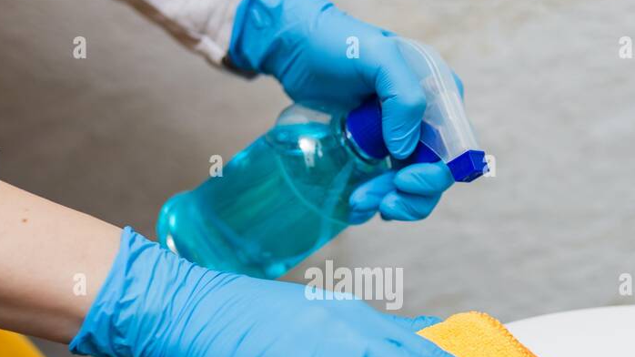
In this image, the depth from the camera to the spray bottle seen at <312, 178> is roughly 80.3 cm.
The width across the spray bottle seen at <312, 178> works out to 7.5 cm.
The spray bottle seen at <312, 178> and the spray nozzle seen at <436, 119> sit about 9.6 cm from each other.
